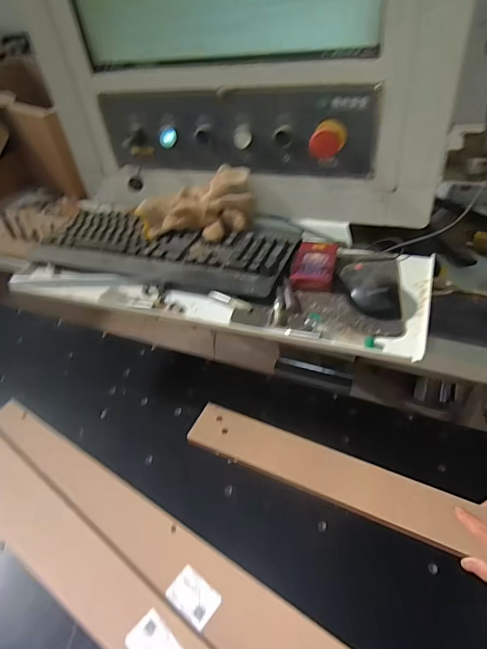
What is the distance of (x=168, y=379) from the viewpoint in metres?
0.769

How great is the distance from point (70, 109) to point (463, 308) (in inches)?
28.40

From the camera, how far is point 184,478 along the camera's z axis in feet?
2.073

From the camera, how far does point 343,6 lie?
1.752 ft

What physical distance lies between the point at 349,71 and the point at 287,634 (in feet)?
2.231

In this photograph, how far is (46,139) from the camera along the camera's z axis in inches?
35.90

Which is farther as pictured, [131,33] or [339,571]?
[131,33]

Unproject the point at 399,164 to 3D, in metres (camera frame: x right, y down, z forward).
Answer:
(0.216, -0.221, 0.571)

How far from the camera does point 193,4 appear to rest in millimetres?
547

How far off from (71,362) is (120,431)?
0.229 metres

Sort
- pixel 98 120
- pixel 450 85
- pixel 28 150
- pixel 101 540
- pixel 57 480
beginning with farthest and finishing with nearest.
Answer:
1. pixel 28 150
2. pixel 98 120
3. pixel 57 480
4. pixel 101 540
5. pixel 450 85

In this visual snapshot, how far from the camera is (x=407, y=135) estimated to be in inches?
21.38

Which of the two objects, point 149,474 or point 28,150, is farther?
point 28,150

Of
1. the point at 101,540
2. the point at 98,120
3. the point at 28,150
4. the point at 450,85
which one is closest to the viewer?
the point at 450,85

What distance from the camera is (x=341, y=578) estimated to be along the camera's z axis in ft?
1.730

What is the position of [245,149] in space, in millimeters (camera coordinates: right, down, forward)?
(4, -265, 623)

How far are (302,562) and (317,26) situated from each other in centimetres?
71.5

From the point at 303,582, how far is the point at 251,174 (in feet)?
1.890

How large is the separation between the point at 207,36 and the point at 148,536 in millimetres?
685

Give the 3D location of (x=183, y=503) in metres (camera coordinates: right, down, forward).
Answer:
(-0.087, 0.262, 0.602)

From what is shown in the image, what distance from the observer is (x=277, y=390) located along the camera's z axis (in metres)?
0.735

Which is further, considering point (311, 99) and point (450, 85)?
point (311, 99)

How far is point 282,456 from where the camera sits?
2.052 feet
